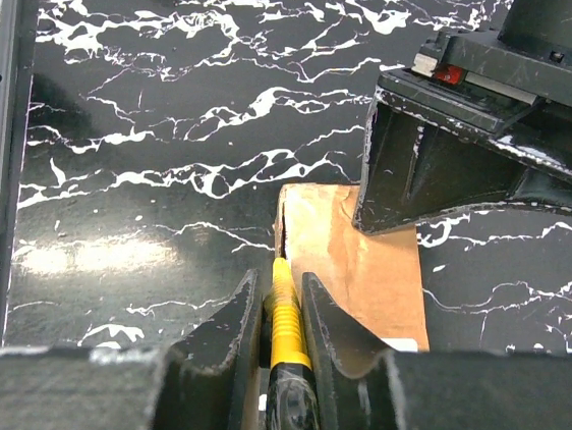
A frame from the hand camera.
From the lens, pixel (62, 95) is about 30.2 cm away.
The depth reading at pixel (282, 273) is 15.4 cm.
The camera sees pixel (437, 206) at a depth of 17.1 cm.
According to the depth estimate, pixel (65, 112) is 29.8 cm from the camera.
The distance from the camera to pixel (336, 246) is 20.7 cm.
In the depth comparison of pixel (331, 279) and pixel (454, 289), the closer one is pixel (331, 279).
